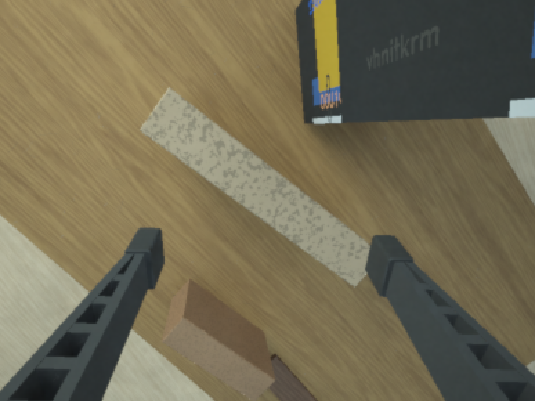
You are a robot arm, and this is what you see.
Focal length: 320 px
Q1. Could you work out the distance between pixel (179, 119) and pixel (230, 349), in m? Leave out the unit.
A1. 0.17

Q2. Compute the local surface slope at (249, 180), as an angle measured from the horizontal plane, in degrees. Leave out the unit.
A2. 0

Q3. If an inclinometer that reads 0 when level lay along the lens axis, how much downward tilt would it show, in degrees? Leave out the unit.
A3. 74

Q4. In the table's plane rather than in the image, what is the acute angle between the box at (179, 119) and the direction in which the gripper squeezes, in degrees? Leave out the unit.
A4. 36

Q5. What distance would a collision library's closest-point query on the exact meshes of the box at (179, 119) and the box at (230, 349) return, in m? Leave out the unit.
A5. 0.09

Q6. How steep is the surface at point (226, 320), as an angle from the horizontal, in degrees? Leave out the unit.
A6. 90

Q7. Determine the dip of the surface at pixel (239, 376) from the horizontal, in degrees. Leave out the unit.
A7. 0

